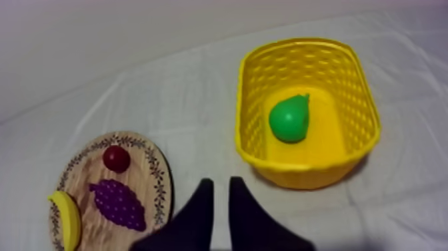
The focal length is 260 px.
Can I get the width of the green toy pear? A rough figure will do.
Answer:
Approximately 6 cm.
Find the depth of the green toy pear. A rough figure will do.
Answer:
It's roughly 38 cm from the lens.
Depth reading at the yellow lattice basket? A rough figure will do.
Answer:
It's about 42 cm away.
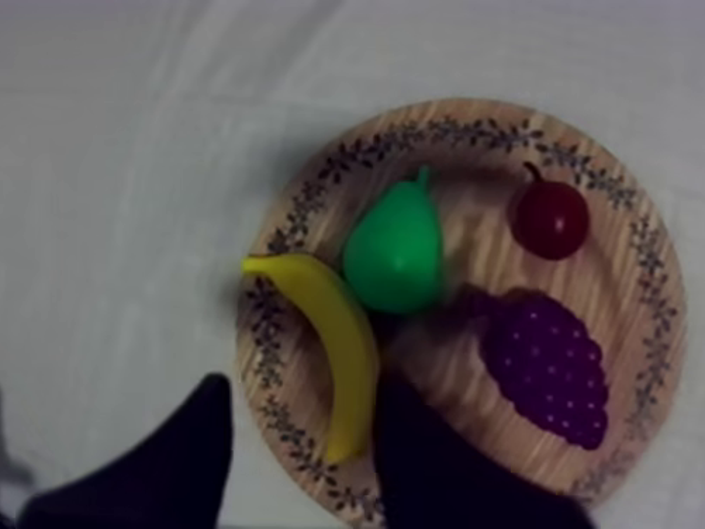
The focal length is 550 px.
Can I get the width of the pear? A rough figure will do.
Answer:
Approximately 6 cm.
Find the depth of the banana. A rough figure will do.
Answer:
It's roughly 34 cm from the lens.
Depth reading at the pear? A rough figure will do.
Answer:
It's about 32 cm away.
